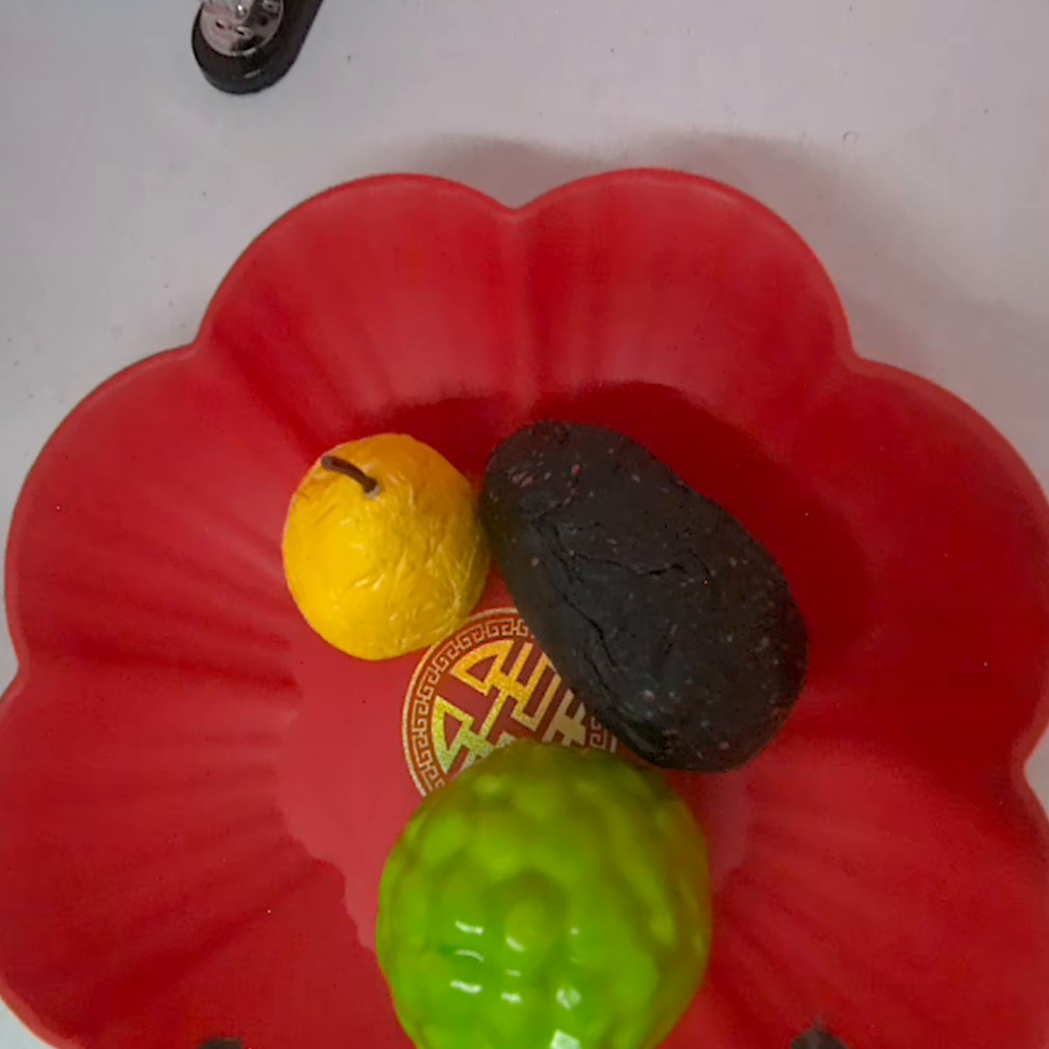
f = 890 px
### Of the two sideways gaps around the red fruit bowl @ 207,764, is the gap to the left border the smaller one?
yes

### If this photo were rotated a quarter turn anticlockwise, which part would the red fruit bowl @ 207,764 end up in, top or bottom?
bottom

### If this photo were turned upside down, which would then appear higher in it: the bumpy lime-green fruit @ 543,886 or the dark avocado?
the bumpy lime-green fruit

